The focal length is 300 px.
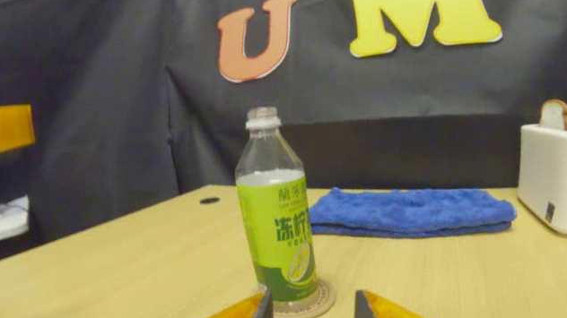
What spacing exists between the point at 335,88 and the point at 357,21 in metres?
0.205

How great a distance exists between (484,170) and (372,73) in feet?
1.132

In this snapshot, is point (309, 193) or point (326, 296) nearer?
point (326, 296)

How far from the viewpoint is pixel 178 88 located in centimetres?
100.4

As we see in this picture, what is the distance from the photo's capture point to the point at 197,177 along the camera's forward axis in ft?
3.317

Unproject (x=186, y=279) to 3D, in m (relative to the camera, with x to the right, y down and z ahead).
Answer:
(-0.130, 0.172, 0.328)

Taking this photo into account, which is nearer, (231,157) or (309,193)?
(309,193)

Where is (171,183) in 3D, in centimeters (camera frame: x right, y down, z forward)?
(-42.5, 10.0, 103.4)

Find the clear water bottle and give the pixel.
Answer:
[274, 223]

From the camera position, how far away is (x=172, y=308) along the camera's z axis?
10.07 inches

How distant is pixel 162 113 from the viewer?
1.021m

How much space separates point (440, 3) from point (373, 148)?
41.9cm

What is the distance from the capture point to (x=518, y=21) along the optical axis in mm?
373

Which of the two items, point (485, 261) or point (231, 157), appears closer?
point (485, 261)

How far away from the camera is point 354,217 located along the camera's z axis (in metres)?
0.430

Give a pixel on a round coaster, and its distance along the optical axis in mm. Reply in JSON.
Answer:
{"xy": [318, 300], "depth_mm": 248}

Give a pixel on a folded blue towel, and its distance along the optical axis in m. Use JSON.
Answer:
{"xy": [409, 210], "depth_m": 0.420}

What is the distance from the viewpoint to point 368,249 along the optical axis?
13.99 inches

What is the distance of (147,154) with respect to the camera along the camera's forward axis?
38.52 inches

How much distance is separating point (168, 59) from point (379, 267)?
110.4 centimetres
